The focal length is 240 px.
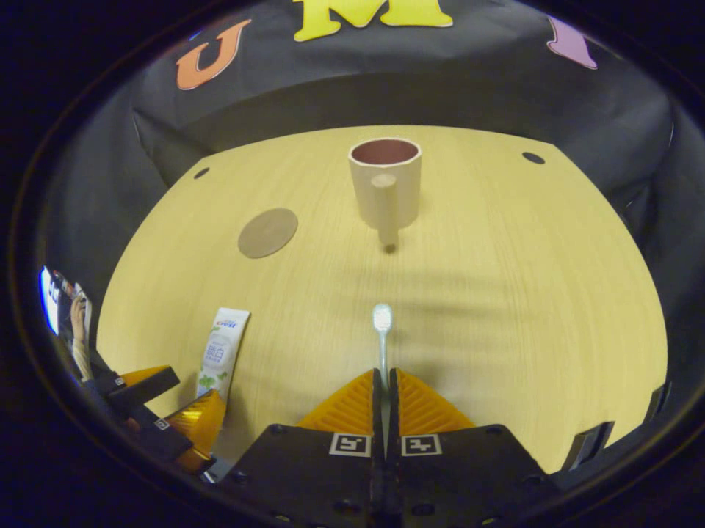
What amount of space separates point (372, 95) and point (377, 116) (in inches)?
2.78

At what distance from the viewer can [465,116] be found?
0.417 metres

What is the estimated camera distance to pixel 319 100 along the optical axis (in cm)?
44.9

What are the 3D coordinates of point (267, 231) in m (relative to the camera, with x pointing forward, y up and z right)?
(0.316, 0.052, -0.120)

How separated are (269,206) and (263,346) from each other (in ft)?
0.791

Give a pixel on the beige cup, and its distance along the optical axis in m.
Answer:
[385, 183], 0.183 m

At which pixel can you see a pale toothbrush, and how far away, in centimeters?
(382, 330), 14.9 centimeters

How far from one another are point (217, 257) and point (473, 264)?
337 millimetres

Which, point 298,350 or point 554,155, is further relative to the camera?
point 554,155

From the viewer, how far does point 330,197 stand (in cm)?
33.6

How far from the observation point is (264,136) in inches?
22.26

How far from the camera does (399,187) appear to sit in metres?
0.222

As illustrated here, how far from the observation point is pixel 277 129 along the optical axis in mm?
542

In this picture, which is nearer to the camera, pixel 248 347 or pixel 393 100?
pixel 248 347

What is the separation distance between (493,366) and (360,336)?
0.128 meters

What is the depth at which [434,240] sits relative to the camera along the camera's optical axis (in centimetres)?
25.9

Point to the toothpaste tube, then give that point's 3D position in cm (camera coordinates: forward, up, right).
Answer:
[220,352], at (20.1, -10.0, -14.1)

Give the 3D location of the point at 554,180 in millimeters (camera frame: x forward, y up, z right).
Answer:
(297, 188, 371)

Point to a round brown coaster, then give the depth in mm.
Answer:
(268, 232), 314 mm

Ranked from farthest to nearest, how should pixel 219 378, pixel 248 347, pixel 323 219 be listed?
1. pixel 323 219
2. pixel 248 347
3. pixel 219 378

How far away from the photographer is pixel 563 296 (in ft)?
0.596
